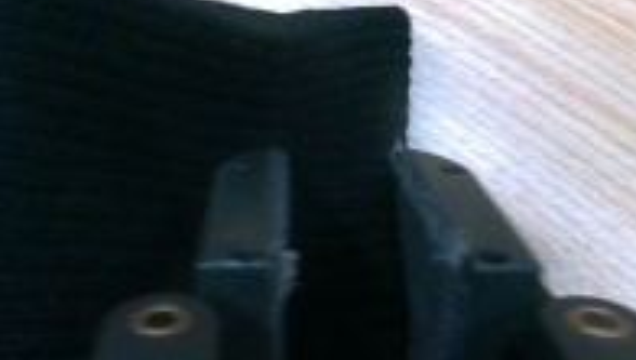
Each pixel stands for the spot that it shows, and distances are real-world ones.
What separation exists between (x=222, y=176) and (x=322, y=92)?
0.78 inches

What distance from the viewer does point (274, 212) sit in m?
0.08

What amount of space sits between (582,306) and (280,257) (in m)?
0.03

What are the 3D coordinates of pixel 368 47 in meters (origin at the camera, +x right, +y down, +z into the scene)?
(0.007, -0.019, 0.102)

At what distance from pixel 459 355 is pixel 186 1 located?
0.186ft

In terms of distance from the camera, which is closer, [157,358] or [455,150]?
[157,358]

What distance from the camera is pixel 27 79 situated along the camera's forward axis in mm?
84

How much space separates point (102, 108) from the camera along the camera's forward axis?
0.290 ft

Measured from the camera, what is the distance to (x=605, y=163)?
0.390 ft

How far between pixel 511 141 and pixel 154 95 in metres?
0.06

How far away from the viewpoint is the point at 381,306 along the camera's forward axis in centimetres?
9.2

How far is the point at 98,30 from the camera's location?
8.8cm

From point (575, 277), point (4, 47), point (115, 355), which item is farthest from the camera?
point (575, 277)

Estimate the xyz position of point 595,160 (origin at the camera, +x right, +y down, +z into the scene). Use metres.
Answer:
(0.045, -0.003, 0.119)

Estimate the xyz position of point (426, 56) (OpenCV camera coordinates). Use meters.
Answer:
(0.019, -0.022, 0.126)

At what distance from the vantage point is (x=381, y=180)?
0.324 feet

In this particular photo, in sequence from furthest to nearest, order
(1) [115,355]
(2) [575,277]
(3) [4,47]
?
(2) [575,277] > (3) [4,47] > (1) [115,355]

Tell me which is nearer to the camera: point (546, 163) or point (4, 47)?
point (4, 47)

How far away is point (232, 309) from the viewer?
2.77 inches

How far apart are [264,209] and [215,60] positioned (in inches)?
0.99

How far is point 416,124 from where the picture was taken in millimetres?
121
